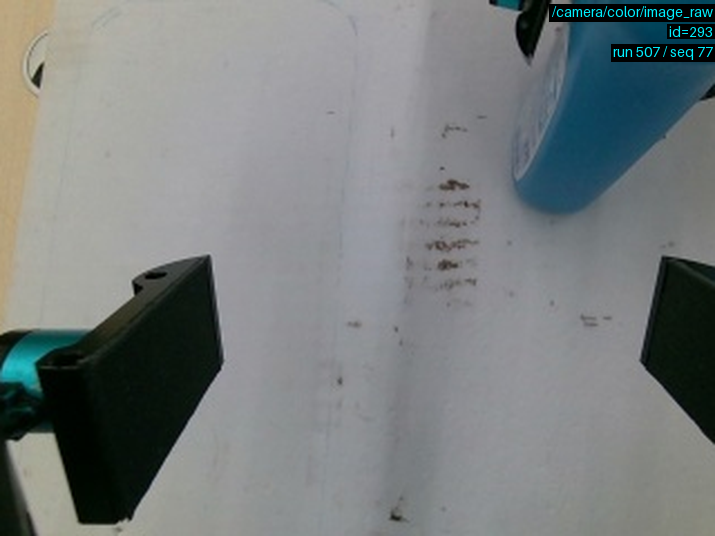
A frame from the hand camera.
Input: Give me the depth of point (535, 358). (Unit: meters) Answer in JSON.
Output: {"value_m": 0.252}
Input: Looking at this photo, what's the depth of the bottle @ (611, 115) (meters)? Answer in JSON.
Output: {"value_m": 0.151}
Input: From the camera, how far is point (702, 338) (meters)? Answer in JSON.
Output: {"value_m": 0.083}
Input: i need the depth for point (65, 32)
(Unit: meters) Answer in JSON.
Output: {"value_m": 0.324}
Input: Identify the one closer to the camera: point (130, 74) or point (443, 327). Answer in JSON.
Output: {"value": "point (443, 327)"}
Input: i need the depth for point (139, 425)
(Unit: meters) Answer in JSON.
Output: {"value_m": 0.076}
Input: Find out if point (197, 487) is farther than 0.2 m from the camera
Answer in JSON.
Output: {"value": true}
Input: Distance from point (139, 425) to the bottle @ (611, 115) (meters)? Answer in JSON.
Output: {"value_m": 0.156}
